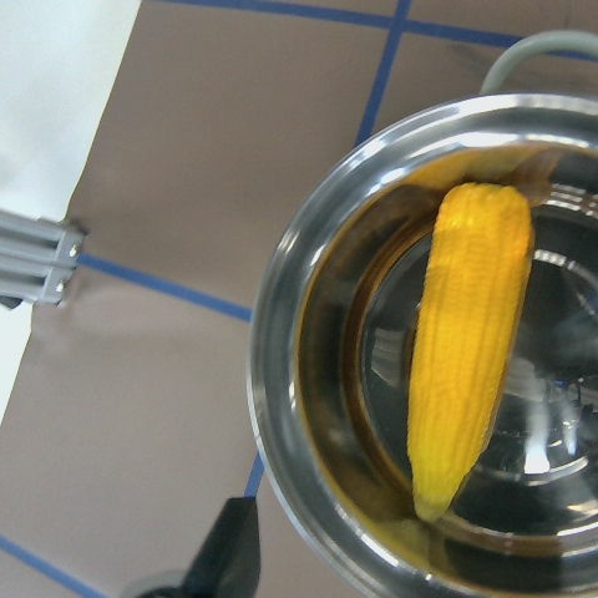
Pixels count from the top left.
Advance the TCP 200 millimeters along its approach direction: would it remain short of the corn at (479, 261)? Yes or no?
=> No
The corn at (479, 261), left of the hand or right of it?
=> Right
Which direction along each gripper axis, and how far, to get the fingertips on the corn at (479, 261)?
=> Right by 33 millimeters, up by 64 millimeters and forward by 125 millimeters
